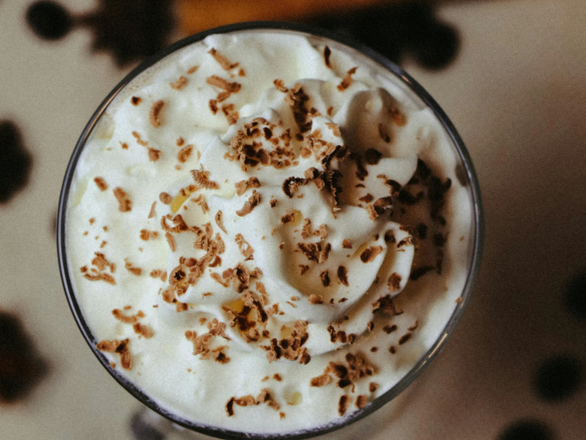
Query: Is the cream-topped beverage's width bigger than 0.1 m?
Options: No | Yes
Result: No
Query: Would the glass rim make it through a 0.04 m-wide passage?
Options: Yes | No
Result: No
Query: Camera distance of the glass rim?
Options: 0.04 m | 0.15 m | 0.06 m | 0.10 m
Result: 0.15 m
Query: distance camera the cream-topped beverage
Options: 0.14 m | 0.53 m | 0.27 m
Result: 0.14 m
